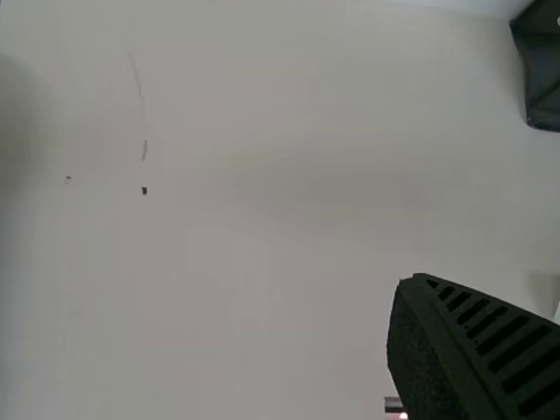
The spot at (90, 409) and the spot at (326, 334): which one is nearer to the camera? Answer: The spot at (90, 409)
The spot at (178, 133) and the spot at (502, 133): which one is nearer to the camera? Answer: The spot at (178, 133)
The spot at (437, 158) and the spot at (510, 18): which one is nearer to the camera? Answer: The spot at (437, 158)
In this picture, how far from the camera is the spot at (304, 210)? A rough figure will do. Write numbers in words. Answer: Forty-five centimetres
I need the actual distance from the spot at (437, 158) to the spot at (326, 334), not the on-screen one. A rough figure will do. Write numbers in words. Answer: Twenty centimetres
